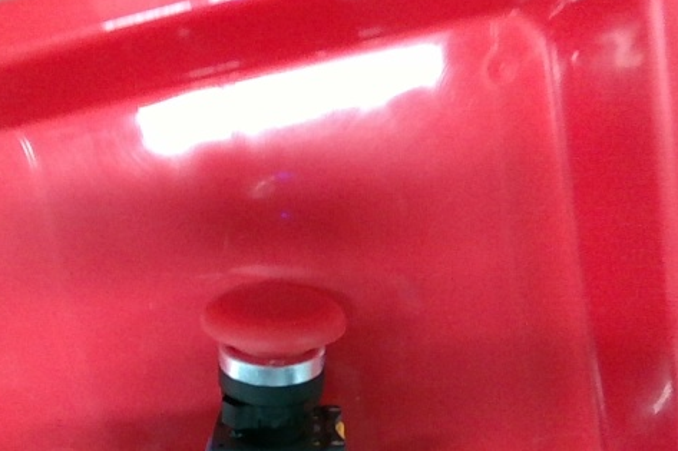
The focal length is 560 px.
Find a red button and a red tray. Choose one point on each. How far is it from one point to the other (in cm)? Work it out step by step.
Red button: pixel (273, 318), depth ≈ 15.0 cm
Red tray: pixel (450, 131), depth ≈ 15.5 cm
Offset in the image plane ≈ 7.2 cm
Depth offset = 15.5 − 15.0 = 0.5 cm
Distance = √(offset in the image plane² + depth offset²) = √(7.2² + 0.5²) = 7.2 cm
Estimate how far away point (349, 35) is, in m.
0.146
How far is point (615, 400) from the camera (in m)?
0.168
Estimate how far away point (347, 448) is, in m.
0.177
